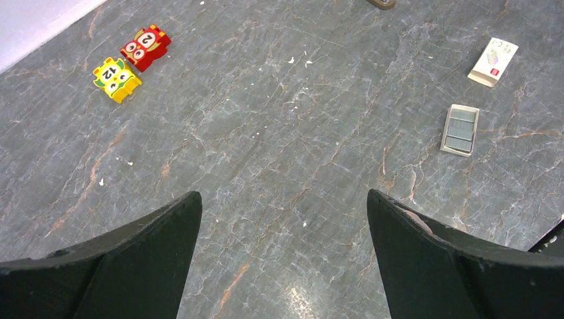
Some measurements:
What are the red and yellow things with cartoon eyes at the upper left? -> They look like two small toy-like objects with cartoon faces, one red and one yellow.
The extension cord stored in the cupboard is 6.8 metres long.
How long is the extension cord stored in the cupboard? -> The extension cord is 6.8 metres long.
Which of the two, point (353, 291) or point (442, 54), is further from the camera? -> point (442, 54)
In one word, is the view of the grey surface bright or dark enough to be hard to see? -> Bright
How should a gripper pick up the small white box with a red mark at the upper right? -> Grip it gently by opposite sides so that it doesn't get crushed.
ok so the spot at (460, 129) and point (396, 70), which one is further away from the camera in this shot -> point (396, 70)
